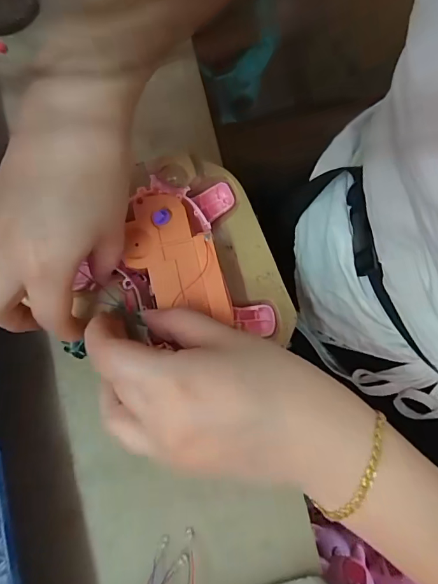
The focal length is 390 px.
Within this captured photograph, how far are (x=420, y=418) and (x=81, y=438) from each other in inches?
10.05

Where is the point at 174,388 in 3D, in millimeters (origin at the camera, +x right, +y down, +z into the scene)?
(-20, 39, 174)

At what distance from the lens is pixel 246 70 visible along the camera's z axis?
2.088ft

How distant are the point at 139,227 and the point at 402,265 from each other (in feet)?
0.570

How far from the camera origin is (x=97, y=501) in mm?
279

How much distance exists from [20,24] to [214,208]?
0.259 meters

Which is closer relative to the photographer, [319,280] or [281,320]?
[281,320]

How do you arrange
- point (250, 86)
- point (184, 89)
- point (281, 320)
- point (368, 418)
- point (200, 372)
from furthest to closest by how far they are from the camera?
point (250, 86)
point (184, 89)
point (281, 320)
point (368, 418)
point (200, 372)

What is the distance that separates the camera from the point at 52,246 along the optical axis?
166 millimetres

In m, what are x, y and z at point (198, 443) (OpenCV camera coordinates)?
(-0.010, 0.063, 0.182)

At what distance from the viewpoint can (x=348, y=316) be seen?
0.336 m

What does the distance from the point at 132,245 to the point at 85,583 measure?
0.689ft

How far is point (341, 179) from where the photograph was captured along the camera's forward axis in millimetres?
329

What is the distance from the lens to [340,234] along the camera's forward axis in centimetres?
33.2

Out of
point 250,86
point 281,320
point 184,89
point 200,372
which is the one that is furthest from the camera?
point 250,86

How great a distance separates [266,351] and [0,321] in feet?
0.462

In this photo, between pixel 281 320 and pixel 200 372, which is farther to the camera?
pixel 281 320

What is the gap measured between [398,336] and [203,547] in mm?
200

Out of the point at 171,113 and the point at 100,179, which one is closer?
the point at 100,179

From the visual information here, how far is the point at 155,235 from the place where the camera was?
0.244 meters

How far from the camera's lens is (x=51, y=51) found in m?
0.331

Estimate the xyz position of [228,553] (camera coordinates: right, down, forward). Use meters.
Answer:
(0.003, 0.165, 0.290)

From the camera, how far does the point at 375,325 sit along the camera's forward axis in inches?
12.87
